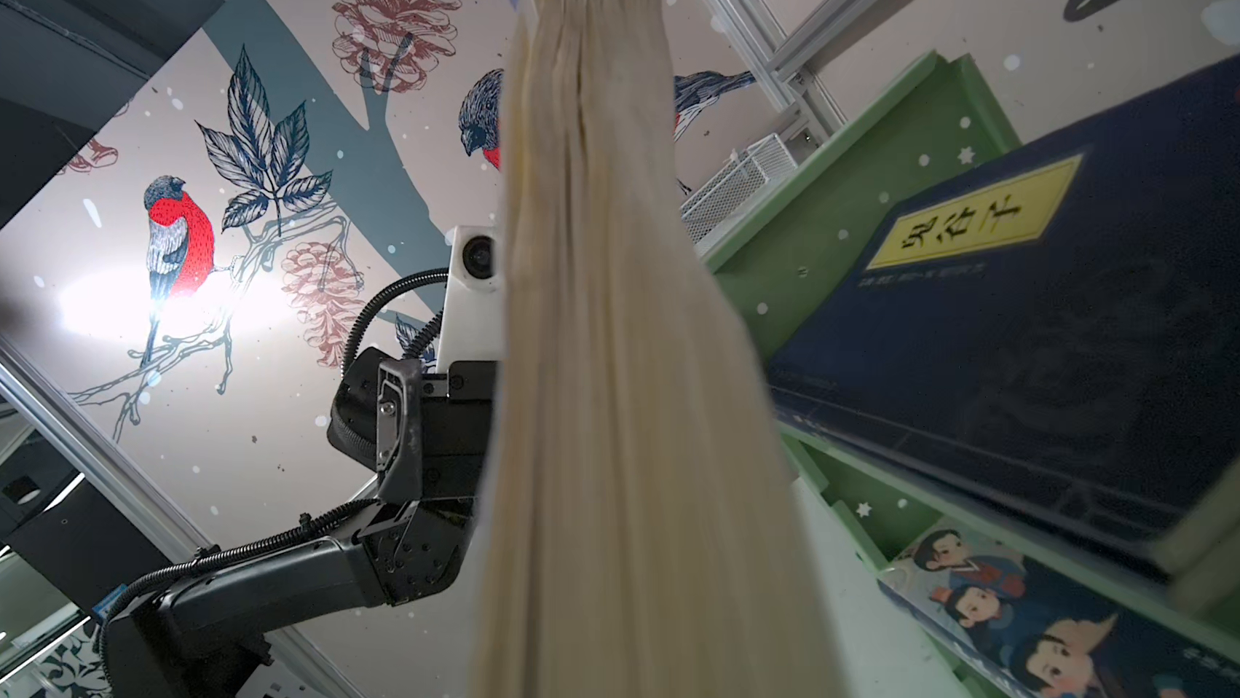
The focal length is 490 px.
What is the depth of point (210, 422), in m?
0.706
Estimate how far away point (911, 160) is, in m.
0.279
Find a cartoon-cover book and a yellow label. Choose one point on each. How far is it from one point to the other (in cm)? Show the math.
Cartoon-cover book: at (1139, 694), depth ≈ 18.5 cm
Yellow label: at (1003, 214), depth ≈ 18.8 cm
Offset in the image plane ≈ 17.7 cm
Depth offset = 18.8 - 18.5 = 0.3 cm
Total distance = √(offset in the image plane² + depth offset²) = √(17.7² + 0.3²) = 17.7 cm
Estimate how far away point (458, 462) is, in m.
0.262
